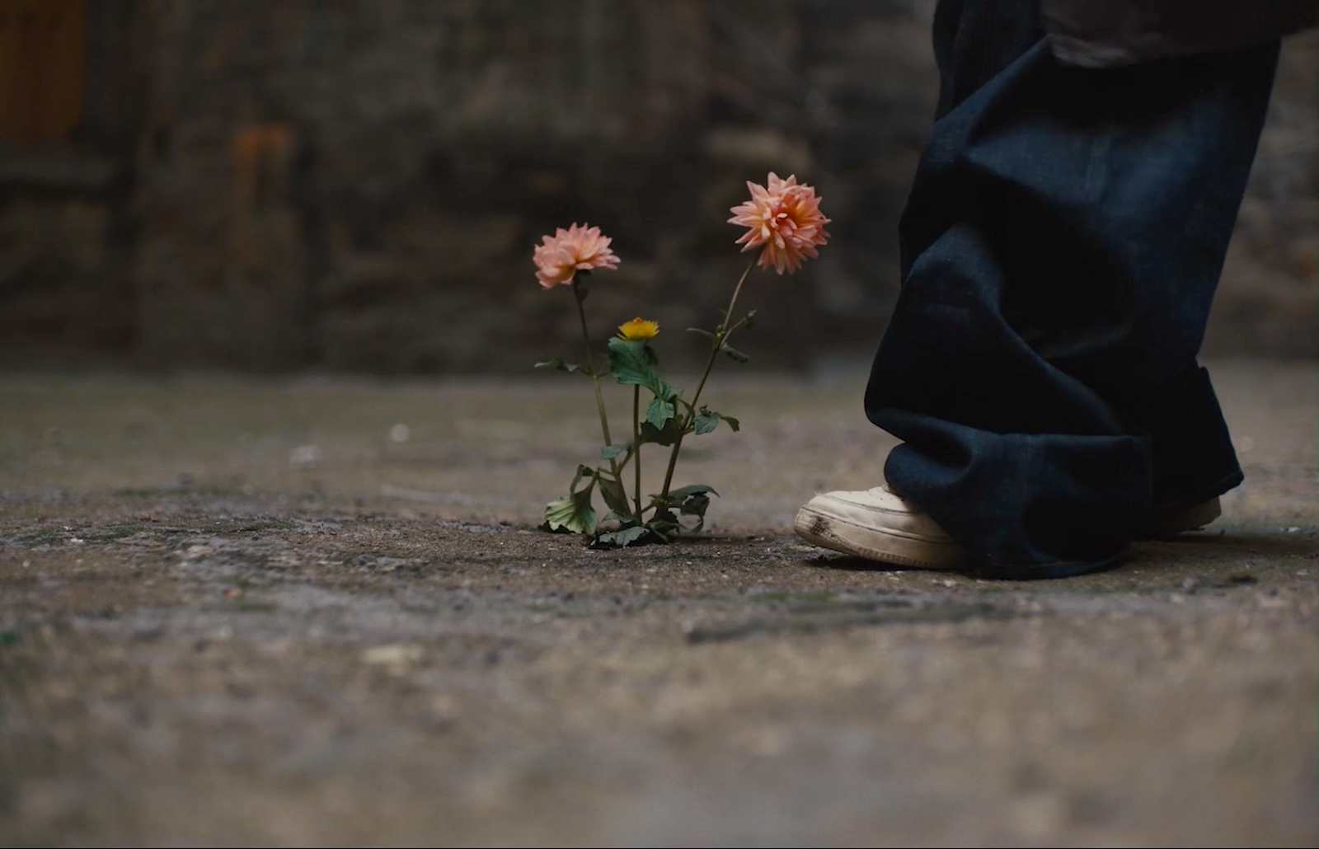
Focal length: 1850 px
Question: What is the distance between the camera and the white sneaker at (x=877, y=529)? A rough figure will do. Spell it out.
Answer: one hundred thirty-one centimetres

Question: distance camera the small plant growing from ground at (x=639, y=368)
A rough figure will do. Spell it out.
Answer: one hundred forty-four centimetres

Question: What's the distance to the surface at (x=1070, y=66) from the camera position? A rough figure will do. Spell it out.
Answer: one hundred twenty-nine centimetres

Question: Depth reading at the surface at (x=1134, y=384)? A rough figure will do. Spell it out.
Answer: one hundred thirty centimetres

Question: Looking at this photo, what's the depth of the green stem at (x=705, y=376)? A rough figure will do. Spell it out.
Answer: one hundred forty-seven centimetres

Question: Depth estimate for the surface at (x=1086, y=100), please. A rough figure will do. Spell it out.
Answer: one hundred thirty centimetres

Question: From where this photo was taken, how far away is the pale pink flower at (x=781, y=223)? A rough figure will do. Spell it out.
Answer: one hundred forty-one centimetres

Question: How far off is the surface at (x=1037, y=49) from whoever took this picture? A rough figure will do. Spell it out.
Answer: one hundred twenty-nine centimetres

